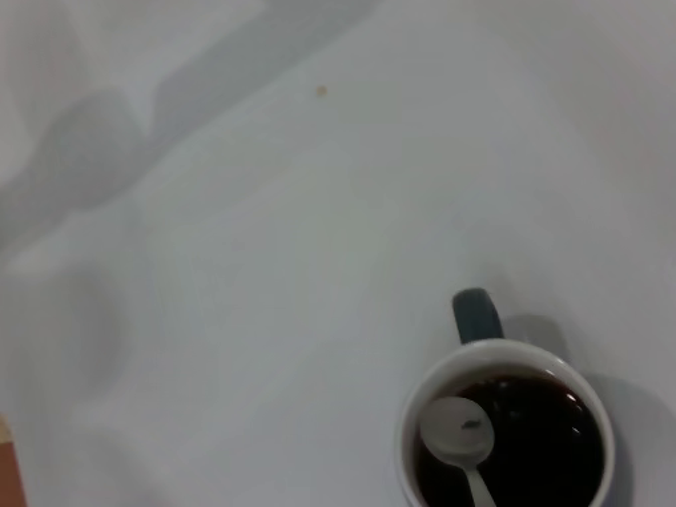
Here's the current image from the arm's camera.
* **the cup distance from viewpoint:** 32.3 cm
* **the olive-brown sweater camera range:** not in view
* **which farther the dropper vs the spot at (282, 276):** not in view
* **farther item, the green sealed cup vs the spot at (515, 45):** no green sealed cup in view
